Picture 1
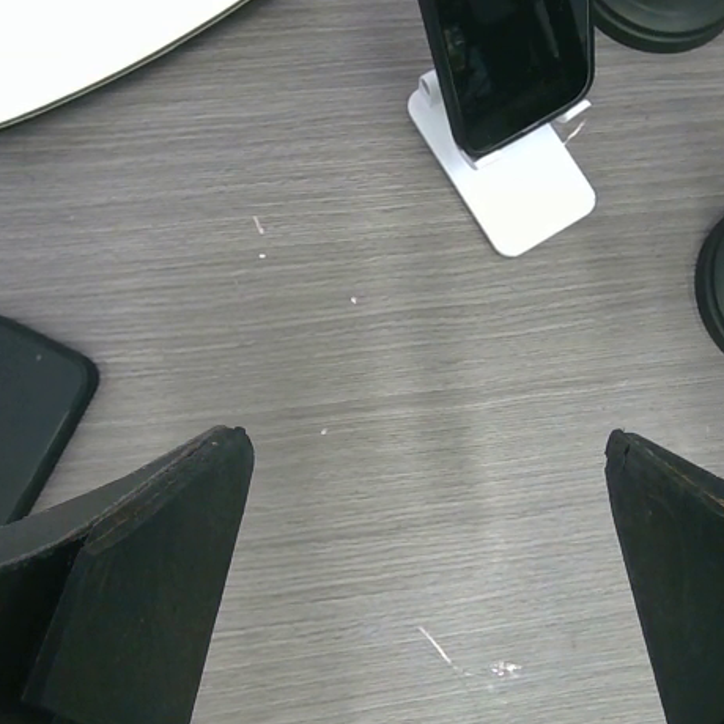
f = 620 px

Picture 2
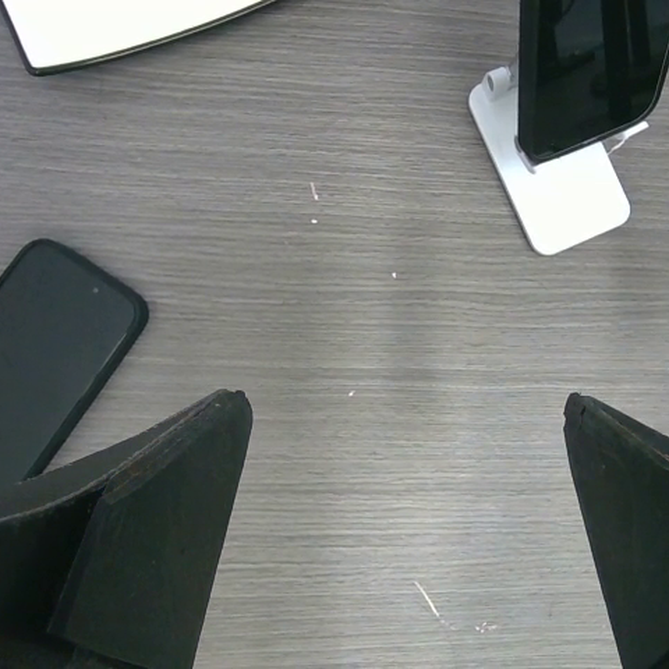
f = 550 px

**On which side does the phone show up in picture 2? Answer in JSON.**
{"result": "right"}

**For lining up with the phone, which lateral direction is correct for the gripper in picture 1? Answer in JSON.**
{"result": "right"}

